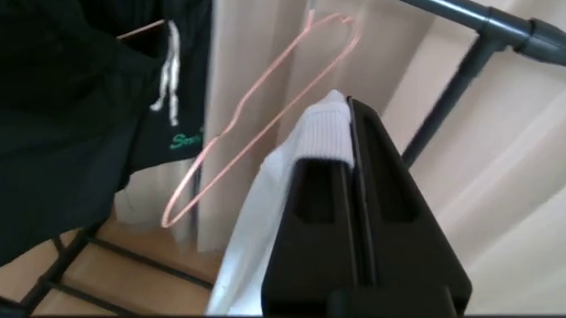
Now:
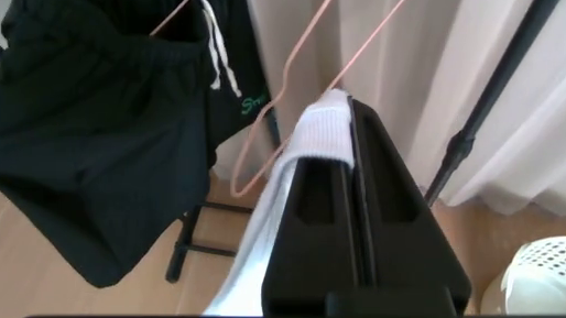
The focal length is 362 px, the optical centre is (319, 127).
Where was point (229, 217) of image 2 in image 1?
[115, 261]
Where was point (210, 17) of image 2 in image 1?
[174, 44]
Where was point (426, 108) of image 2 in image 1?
hidden
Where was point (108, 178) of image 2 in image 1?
[5, 163]
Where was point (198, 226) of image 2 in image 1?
[75, 263]
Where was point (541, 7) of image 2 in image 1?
[441, 109]
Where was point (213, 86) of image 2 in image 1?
[152, 107]
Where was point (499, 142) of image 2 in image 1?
hidden
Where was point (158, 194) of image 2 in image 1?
[52, 198]
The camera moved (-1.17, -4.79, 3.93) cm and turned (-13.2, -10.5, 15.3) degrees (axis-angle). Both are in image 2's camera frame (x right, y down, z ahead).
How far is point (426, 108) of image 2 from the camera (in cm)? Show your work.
Match in image 1: hidden, so can't triangulate
Estimated depth ≈ 81.2 cm
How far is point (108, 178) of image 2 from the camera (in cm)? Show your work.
Match in image 1: (5, 163)
Lens distortion: too large to triangulate
Estimated depth ≈ 53.4 cm
